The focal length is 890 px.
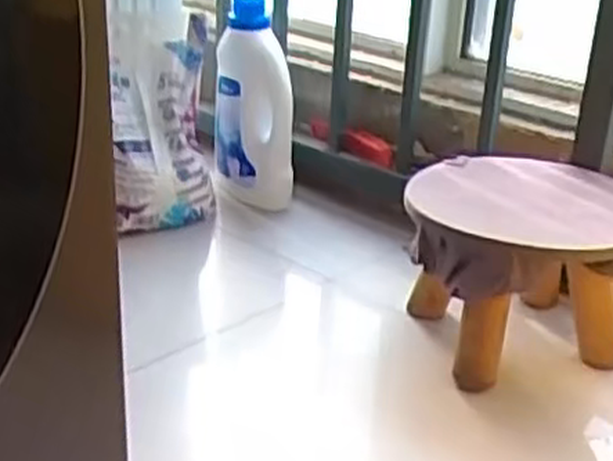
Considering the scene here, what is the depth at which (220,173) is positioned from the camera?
136.4 centimetres

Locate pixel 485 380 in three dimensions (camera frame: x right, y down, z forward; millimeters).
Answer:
(184, 154, 918)

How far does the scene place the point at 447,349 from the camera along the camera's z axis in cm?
101.7

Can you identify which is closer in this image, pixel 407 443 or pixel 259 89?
pixel 407 443

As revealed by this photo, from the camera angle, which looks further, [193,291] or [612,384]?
[193,291]

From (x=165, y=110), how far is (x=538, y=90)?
51.1 centimetres

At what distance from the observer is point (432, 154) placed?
1.263m

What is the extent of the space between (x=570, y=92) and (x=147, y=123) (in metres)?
0.571

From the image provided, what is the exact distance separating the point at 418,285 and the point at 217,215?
40.0cm

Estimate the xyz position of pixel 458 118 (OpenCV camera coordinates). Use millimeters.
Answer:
(216, -159, 1261)

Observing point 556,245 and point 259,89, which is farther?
point 259,89

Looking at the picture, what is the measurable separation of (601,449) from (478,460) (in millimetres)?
133

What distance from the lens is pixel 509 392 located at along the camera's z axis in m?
0.961

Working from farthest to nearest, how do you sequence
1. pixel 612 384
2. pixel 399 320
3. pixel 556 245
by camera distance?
pixel 399 320
pixel 612 384
pixel 556 245

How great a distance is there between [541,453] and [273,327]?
0.416 m

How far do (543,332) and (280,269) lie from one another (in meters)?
0.357

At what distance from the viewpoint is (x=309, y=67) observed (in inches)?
55.76

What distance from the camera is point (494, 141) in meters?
1.216

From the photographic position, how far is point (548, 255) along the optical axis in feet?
2.825

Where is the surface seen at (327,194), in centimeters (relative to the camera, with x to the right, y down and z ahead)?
(3.2, -5.6, 137.9)

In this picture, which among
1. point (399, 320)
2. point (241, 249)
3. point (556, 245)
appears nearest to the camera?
point (556, 245)

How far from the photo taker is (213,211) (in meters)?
1.343

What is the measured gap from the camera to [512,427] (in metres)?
0.938
